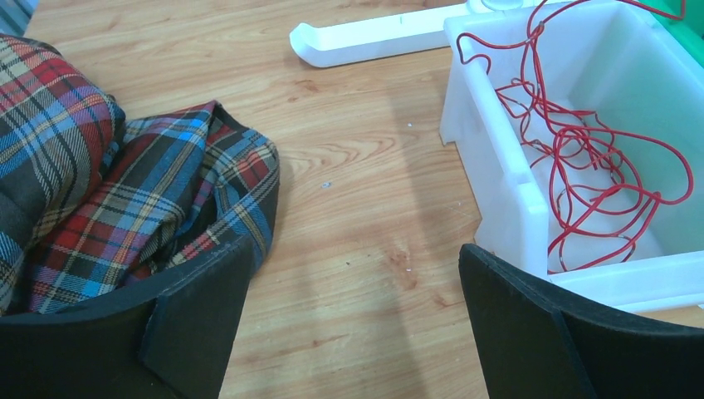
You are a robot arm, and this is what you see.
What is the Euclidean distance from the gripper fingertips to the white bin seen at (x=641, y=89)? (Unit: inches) 8.0
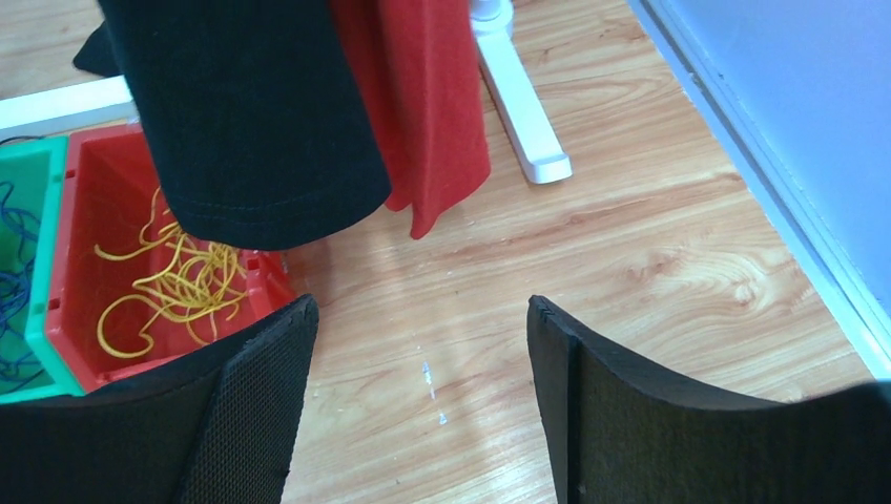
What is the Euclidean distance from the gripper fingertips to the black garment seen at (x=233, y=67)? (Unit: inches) 3.6
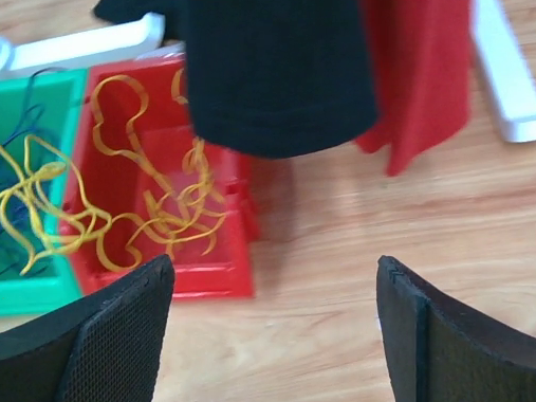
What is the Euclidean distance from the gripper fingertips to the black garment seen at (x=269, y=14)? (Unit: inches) 3.3
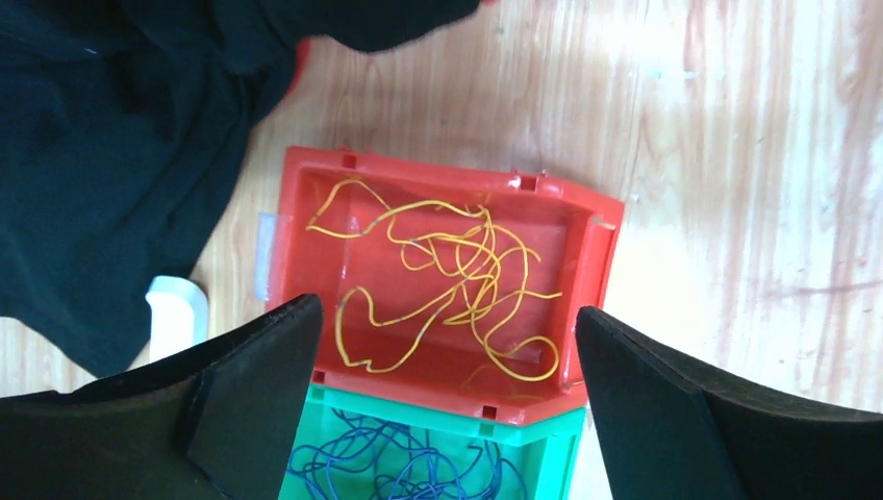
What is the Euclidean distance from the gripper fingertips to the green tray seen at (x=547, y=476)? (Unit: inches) 6.4
